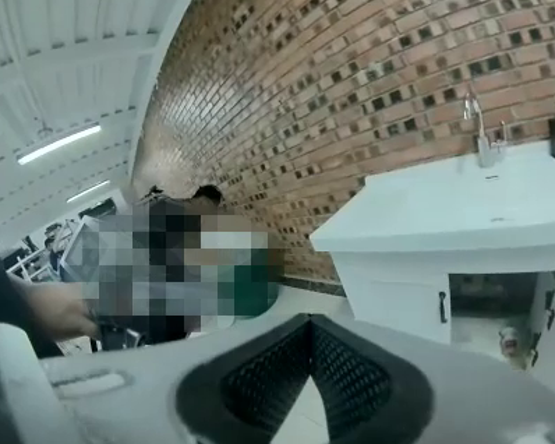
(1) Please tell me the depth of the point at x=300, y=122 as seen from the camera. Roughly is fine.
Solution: 100 cm.
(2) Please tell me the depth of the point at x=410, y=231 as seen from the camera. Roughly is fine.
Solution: 40 cm.
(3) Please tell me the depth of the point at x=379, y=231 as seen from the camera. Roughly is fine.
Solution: 48 cm.
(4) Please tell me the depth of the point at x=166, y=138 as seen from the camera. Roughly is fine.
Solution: 232 cm.
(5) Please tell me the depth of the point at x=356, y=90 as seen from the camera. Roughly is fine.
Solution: 73 cm.
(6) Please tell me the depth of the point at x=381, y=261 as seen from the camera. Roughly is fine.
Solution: 52 cm.
